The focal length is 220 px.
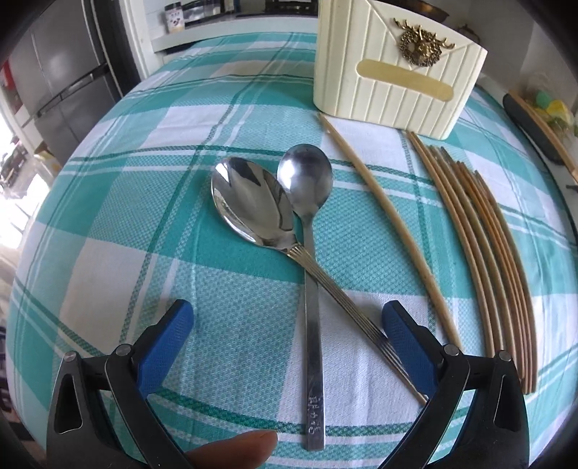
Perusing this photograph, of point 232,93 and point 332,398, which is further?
point 232,93

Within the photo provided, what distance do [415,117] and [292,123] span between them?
0.401ft

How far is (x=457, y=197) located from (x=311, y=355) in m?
0.17

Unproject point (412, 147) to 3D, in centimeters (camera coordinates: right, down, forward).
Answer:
(11.8, -8.7, 17.5)

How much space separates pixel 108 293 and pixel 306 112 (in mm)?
227

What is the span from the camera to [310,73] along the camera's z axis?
248 mm

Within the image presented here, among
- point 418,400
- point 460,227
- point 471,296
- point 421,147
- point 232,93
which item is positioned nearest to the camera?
point 418,400

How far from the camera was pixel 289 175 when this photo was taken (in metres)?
0.13

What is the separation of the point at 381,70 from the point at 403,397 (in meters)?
0.23

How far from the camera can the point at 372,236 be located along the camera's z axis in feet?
0.43

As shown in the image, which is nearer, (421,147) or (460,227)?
(460,227)

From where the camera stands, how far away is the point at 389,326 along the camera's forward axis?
9.6cm

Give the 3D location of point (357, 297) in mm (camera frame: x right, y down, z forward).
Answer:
(38, 31, 113)

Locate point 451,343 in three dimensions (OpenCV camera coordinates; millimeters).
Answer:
(97, 62, 94)

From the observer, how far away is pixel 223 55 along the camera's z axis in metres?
0.31

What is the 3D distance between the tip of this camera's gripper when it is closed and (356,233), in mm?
57

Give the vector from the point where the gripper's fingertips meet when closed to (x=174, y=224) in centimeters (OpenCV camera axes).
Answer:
(-7.4, -4.4, 0.3)

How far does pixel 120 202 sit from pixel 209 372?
14.6 cm

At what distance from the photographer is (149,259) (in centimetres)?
12.2

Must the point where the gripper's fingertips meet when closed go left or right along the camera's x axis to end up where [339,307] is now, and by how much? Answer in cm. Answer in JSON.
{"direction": "right", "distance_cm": 2.8}

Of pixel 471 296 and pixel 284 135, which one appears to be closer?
pixel 471 296

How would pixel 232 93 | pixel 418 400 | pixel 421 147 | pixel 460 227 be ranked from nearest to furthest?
pixel 418 400
pixel 460 227
pixel 421 147
pixel 232 93

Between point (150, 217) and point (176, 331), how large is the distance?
89 mm

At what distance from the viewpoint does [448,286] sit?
4.46 inches

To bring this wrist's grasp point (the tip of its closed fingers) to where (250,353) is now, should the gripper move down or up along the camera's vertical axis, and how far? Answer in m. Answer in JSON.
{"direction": "down", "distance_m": 0.022}

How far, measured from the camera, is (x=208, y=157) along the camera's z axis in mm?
162

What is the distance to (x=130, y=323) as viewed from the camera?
0.10 meters
